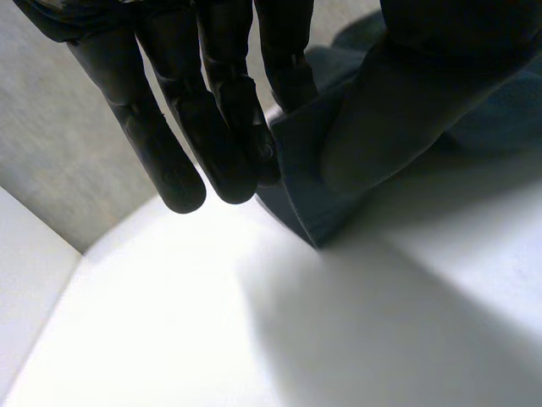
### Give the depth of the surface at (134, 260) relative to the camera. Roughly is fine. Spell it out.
Forty-two centimetres

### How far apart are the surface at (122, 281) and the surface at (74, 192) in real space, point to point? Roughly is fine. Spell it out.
Thirty-two centimetres

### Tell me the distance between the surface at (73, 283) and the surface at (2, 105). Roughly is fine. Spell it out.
Thirty-two centimetres

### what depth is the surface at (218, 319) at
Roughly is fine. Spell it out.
Twenty-three centimetres

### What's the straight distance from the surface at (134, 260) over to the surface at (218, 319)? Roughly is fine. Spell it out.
Twenty-four centimetres

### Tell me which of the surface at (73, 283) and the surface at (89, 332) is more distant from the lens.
The surface at (73, 283)

